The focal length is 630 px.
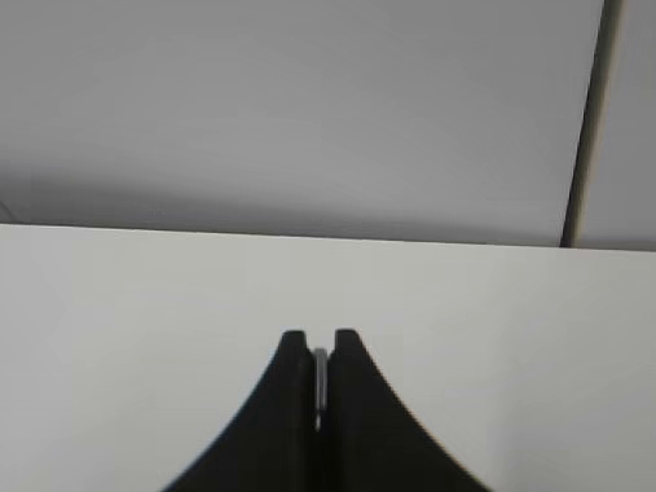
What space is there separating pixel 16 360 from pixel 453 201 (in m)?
0.26

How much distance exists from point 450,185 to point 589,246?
8.5 cm

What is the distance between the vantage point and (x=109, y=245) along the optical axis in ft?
1.30

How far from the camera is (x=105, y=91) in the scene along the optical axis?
1.167 ft

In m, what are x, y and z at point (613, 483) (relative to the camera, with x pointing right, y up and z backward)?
(0.117, -0.097, -0.263)

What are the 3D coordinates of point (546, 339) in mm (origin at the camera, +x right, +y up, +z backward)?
(106, -45, -309)

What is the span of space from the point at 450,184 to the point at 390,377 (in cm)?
11.1

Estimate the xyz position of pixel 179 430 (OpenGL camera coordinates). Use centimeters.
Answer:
(-7.3, -9.0, -31.3)

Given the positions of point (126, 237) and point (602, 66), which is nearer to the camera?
point (602, 66)

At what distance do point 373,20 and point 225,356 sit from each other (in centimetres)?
18.2

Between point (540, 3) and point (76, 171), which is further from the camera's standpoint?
point (76, 171)

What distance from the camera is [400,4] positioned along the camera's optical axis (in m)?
0.27

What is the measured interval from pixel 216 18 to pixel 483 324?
0.645 ft

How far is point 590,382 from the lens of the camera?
292mm

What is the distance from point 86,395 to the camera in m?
0.33

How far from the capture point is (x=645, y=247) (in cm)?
34.6

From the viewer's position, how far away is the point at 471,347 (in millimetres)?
313

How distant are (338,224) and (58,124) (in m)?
0.18

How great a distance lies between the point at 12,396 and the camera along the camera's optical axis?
13.46 inches

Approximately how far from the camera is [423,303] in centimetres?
33.4

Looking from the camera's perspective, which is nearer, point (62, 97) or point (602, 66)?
point (602, 66)
